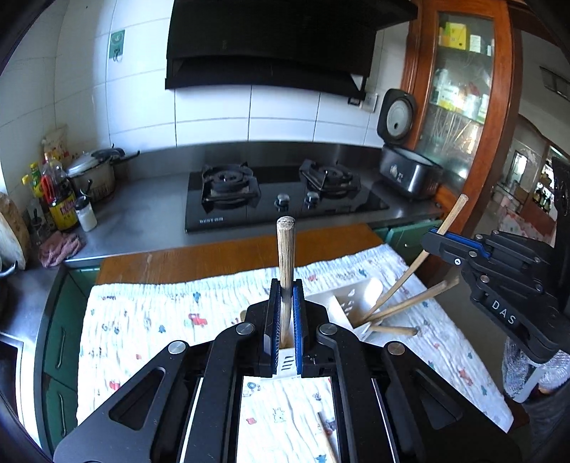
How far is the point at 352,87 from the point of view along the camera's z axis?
858 millimetres

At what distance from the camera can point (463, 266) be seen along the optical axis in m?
0.118

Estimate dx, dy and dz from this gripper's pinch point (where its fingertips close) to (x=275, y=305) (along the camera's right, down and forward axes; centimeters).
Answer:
(-0.5, -0.1, -3.5)

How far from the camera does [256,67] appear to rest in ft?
2.296

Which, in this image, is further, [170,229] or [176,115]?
[176,115]

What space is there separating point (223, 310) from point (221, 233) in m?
0.257

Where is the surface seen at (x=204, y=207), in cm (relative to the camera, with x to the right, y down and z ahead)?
(-26.8, -7.4, 67.4)

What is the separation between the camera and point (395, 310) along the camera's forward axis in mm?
250

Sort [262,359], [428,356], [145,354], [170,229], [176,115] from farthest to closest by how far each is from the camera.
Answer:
[176,115], [170,229], [428,356], [145,354], [262,359]

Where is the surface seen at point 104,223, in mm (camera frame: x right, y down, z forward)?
(-614, -24, 550)

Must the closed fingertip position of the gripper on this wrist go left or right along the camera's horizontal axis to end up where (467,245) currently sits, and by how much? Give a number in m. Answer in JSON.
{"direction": "right", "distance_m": 0.139}

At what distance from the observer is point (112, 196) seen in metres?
0.678

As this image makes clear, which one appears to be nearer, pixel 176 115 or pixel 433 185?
pixel 176 115

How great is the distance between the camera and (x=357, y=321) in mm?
316

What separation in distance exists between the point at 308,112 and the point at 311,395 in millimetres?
1065

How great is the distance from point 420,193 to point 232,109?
92.6 cm

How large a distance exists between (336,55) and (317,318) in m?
1.030

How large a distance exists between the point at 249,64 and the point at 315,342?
37.13 inches

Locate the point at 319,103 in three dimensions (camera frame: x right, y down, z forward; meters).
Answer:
(0.151, -0.612, 0.926)

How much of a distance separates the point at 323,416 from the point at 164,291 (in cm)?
37.5

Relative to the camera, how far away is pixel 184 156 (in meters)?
0.851

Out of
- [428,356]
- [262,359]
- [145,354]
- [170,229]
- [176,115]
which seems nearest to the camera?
[262,359]

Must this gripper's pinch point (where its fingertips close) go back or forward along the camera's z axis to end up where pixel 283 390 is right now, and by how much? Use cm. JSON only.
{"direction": "forward", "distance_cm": 14.2}

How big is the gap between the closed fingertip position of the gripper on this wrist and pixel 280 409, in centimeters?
25.9

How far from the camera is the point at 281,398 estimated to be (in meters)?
0.262

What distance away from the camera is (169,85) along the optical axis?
61.3 centimetres

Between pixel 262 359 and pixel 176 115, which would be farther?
pixel 176 115
